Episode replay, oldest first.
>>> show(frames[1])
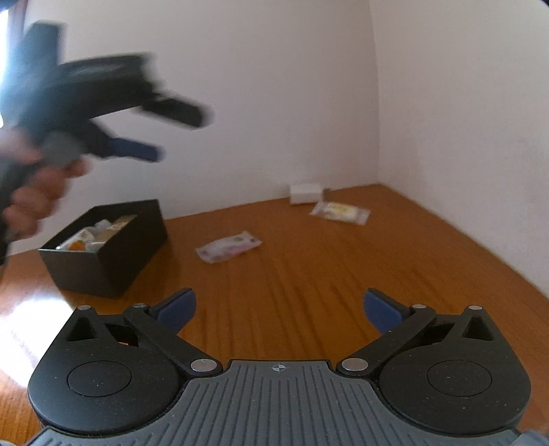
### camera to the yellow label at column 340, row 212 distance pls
Around 311 millimetres.

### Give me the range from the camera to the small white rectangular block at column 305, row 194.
Around 356 millimetres.

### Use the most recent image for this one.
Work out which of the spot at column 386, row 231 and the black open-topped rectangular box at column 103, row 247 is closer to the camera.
The black open-topped rectangular box at column 103, row 247.

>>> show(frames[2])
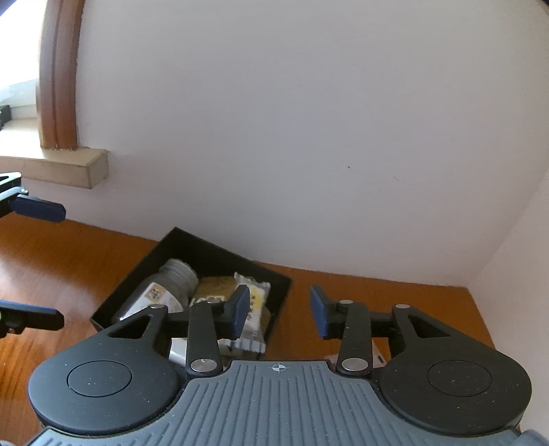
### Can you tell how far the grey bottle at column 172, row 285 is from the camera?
Around 195 millimetres.

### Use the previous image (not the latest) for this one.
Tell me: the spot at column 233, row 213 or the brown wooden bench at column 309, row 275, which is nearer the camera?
The brown wooden bench at column 309, row 275.

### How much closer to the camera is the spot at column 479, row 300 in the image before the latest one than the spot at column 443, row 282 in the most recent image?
197 millimetres.

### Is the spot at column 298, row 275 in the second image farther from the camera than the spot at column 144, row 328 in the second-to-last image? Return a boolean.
True

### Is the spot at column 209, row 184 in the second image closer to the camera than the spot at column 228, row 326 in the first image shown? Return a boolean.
False

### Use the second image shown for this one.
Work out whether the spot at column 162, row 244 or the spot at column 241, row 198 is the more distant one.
The spot at column 241, row 198.

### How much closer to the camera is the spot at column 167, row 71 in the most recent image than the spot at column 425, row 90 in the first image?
92 millimetres.

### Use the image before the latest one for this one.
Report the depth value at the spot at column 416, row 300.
Around 177 millimetres.

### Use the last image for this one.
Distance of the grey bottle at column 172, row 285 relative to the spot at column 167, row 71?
Around 180 millimetres.

